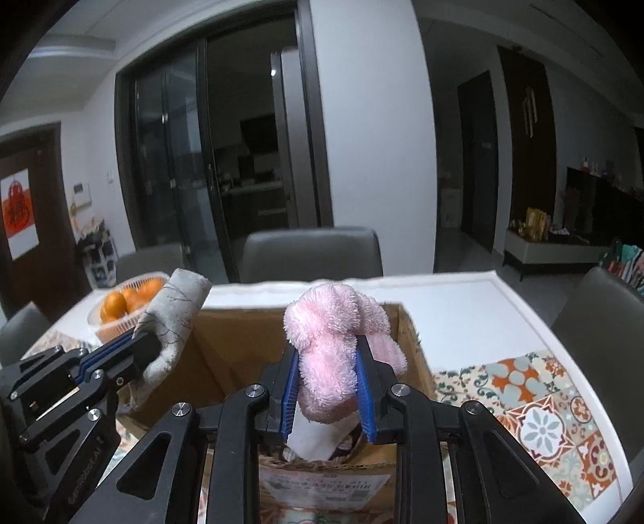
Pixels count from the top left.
Range to the surface at (136, 207)?
A. 147.1 centimeters B. 30.6 centimeters C. 67.2 centimeters
Answer: A. 147.1 centimeters
Going by depth from the camera, is the surface at (222, 118) the nearer one relative to the box at pixel (242, 323)?
A. No B. Yes
Answer: A. No
Estimate the distance from the camera to the cloth at pixel (177, 306).
A. 28.2 centimeters B. 15.0 centimeters
Answer: B. 15.0 centimeters
Tell me how far into the scene the surface at (269, 100) sits, measured from the camera.
A. 269.0 centimeters B. 163.3 centimeters
Answer: A. 269.0 centimeters
Taking depth into account, what's the distance between the cloth at pixel (177, 306) and the box at pixel (242, 323)?
A. 5.6 centimeters B. 9.0 centimeters
Answer: B. 9.0 centimeters
Determine whether the surface at (357, 204) is positioned farther from the camera than the pink fluffy plush at pixel (330, 347).
A. No B. Yes
Answer: B. Yes
Let me know the depth of the surface at (230, 378).
A. 80.1 centimeters B. 136.0 centimeters C. 27.8 centimeters D. 47.2 centimeters
Answer: C. 27.8 centimeters
